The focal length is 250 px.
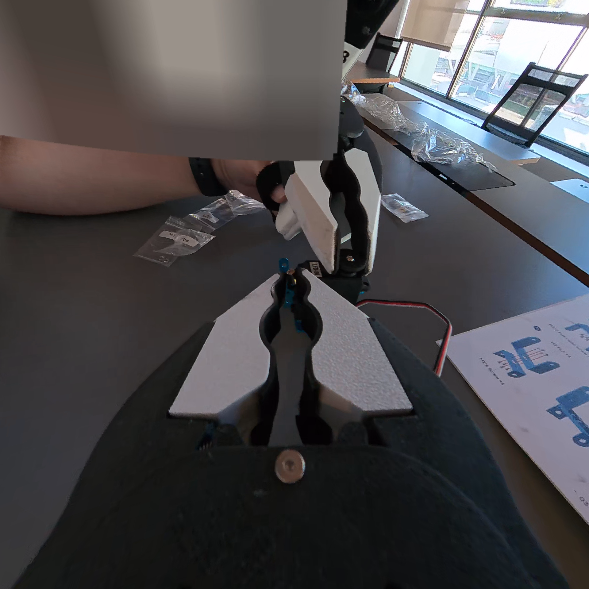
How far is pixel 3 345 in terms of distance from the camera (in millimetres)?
176

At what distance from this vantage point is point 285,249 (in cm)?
25.9

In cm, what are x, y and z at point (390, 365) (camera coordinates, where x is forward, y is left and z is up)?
(7.7, -3.0, -2.2)

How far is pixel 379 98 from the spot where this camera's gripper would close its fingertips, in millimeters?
669

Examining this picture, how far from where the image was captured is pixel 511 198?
0.352 metres

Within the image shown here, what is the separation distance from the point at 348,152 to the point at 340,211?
41mm

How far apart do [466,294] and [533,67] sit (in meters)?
2.797

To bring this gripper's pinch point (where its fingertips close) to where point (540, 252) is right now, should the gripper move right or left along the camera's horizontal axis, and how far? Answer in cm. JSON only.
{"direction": "right", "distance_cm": 29.3}

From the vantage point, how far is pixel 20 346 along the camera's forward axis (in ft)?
0.579

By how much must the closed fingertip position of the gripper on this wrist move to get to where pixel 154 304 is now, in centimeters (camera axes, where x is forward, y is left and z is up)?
(5.3, 11.5, -2.1)

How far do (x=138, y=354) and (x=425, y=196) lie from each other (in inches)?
15.12

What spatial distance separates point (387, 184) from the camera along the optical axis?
0.360 metres

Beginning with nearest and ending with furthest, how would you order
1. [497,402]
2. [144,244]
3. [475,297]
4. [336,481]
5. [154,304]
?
[336,481] → [497,402] → [154,304] → [475,297] → [144,244]

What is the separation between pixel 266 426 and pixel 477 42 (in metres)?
4.884

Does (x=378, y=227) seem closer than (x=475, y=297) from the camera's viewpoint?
No

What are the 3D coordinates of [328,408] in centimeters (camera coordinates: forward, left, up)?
(7.0, -1.0, -3.2)

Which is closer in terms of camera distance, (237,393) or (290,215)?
(237,393)

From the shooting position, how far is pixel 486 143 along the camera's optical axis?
5.236 feet

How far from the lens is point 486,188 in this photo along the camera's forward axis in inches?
14.51

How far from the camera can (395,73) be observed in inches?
165.91

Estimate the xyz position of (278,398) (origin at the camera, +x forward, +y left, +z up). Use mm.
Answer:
(164, 11, -69)

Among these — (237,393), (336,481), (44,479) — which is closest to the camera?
(336,481)

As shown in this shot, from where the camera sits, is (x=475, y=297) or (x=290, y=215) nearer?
(x=290, y=215)

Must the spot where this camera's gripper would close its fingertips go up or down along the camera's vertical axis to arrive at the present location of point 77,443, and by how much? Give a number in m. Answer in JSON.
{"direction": "down", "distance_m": 0.099}

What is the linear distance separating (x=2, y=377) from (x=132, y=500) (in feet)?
0.660

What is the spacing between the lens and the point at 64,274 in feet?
0.726

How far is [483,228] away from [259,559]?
0.374 m
